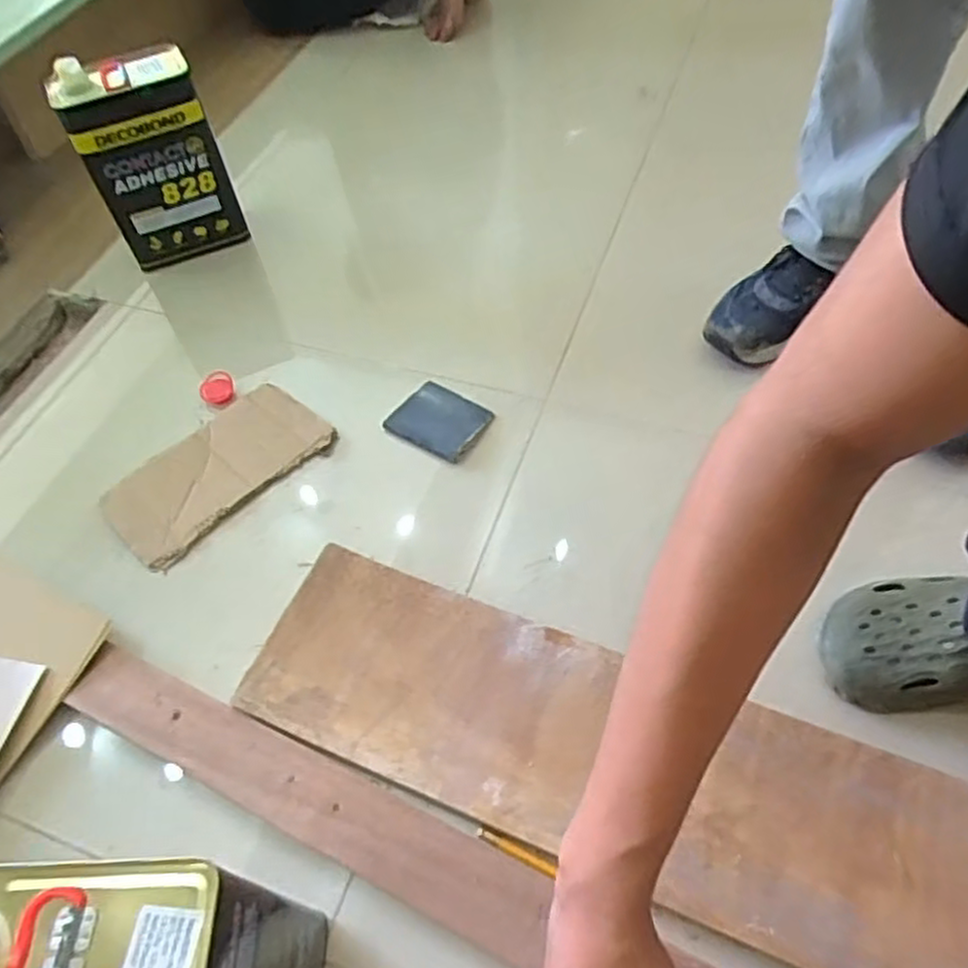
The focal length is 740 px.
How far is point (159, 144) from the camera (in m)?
0.984
